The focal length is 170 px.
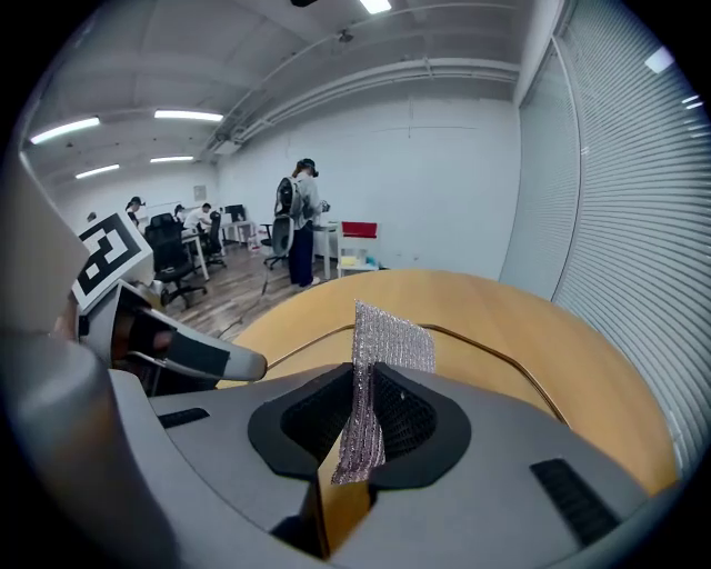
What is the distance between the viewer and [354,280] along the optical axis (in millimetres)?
504

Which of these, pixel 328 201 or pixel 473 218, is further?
pixel 328 201

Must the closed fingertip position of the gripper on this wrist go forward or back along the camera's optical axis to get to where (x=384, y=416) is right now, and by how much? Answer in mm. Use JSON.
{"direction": "back", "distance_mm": 19}

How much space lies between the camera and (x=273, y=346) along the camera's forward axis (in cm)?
24.8

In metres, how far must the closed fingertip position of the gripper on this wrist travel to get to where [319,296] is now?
0.32

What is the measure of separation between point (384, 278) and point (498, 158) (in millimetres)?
2195

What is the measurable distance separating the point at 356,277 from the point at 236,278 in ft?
8.17

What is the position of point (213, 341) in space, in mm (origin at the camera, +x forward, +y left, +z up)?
(91, 105, -42)

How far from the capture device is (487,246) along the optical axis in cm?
173.6

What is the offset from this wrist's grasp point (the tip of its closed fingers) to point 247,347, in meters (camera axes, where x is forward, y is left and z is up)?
(0.128, 0.187, -0.055)

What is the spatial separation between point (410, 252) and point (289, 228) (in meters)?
1.57

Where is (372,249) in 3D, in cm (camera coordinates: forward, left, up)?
(143.1, -7.3, 28.1)

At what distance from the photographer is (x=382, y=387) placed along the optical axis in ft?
0.30

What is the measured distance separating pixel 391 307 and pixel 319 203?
1.82m

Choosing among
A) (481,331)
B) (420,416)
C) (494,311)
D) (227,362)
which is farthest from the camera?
(494,311)

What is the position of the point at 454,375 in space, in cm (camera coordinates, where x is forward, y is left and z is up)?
(21.2, -13.4, -13.8)

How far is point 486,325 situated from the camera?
1.065 ft

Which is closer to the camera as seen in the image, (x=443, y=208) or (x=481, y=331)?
(x=481, y=331)

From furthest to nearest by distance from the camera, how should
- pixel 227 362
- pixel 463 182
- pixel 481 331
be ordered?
pixel 463 182 > pixel 481 331 > pixel 227 362

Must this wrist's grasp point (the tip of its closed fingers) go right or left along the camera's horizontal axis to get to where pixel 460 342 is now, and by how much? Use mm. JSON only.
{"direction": "right", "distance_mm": 185}

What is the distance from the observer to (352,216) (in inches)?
98.64

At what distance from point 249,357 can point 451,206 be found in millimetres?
2297

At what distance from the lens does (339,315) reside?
342 millimetres

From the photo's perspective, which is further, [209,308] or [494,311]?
[209,308]

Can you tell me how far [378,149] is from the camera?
2.00 meters

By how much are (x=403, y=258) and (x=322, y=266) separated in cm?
128.5

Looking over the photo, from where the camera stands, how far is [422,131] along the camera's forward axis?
1.67 metres
